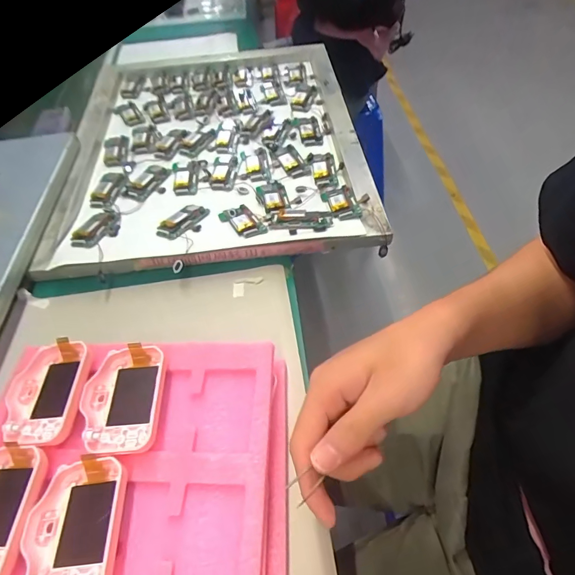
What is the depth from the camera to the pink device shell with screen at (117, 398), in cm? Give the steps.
Edges: (131, 343), (131, 453)
Actual span across the line of sight ≈ 8.8 cm
Apparent span = 453 - 343 = 110 px
Focal length ≈ 400 px
Depth = focal length · actual span / apparent span = 400 · 8.8 / 110 = 32.0 cm
